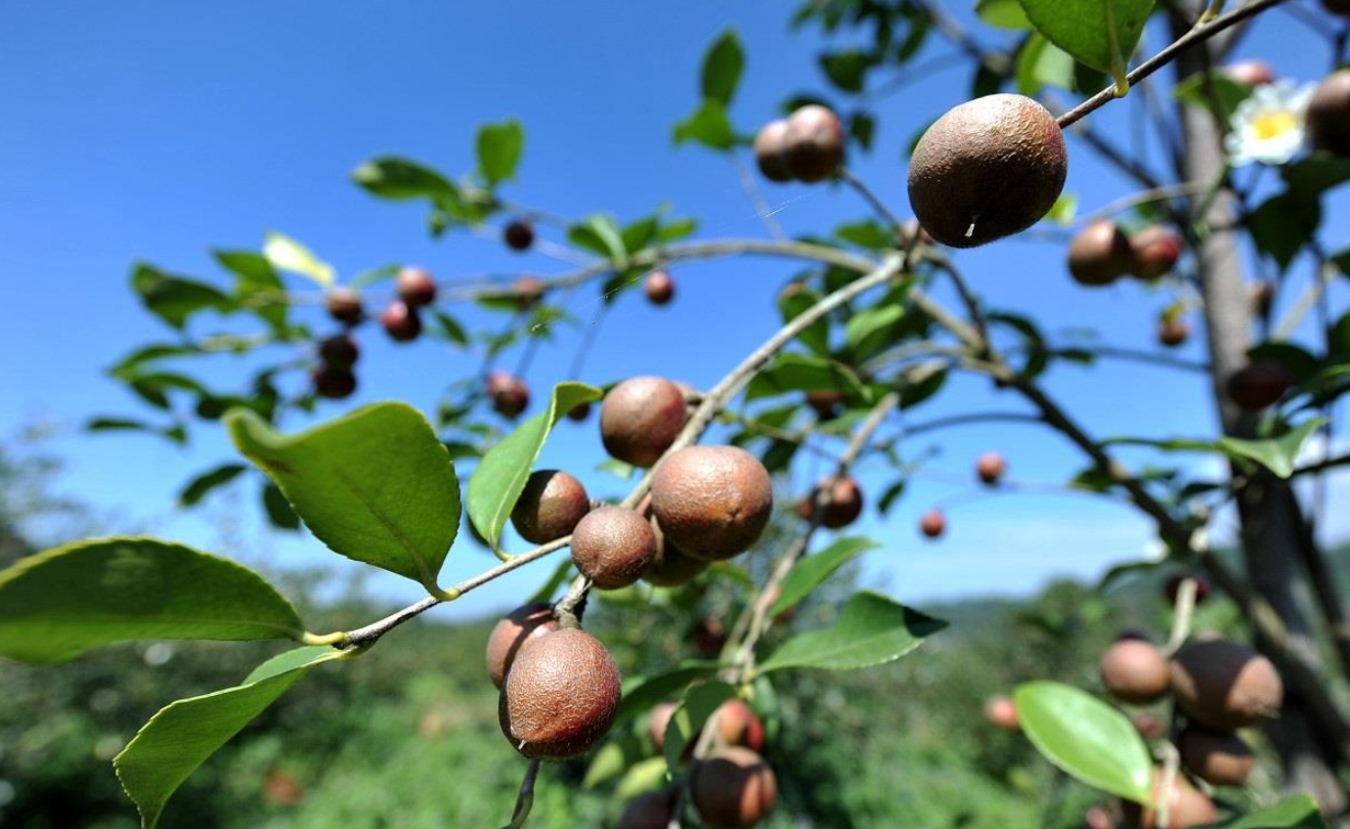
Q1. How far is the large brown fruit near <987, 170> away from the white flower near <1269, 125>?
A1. 37.4 cm

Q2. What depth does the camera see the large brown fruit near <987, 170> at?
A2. 16.8 cm

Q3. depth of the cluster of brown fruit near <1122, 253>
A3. 38.3 cm

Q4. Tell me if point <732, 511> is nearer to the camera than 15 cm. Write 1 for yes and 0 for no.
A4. 0

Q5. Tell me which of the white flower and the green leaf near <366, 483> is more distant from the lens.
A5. the white flower

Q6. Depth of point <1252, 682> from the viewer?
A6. 34.3 cm

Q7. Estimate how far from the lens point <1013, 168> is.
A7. 16.9 cm

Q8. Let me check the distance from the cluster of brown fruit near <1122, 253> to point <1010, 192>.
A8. 25.1 cm

